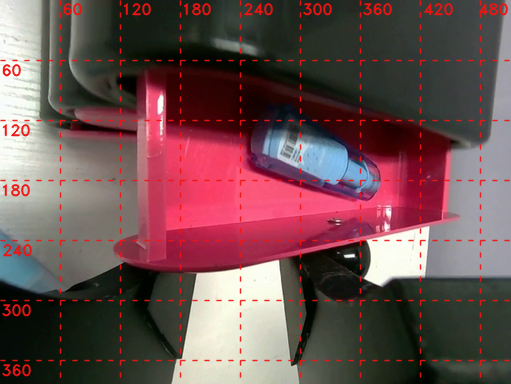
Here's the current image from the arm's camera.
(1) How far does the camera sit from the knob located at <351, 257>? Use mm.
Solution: 126
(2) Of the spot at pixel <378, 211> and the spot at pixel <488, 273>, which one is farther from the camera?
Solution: spot at pixel <488, 273>
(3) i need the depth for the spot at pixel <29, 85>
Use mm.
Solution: 189
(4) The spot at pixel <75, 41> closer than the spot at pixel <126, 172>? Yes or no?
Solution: Yes.
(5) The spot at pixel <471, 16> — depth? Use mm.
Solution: 127
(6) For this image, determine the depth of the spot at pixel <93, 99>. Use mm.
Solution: 116
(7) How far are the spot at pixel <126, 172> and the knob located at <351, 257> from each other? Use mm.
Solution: 171
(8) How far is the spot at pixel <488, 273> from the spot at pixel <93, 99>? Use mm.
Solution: 623
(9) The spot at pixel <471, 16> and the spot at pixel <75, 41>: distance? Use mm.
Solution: 147
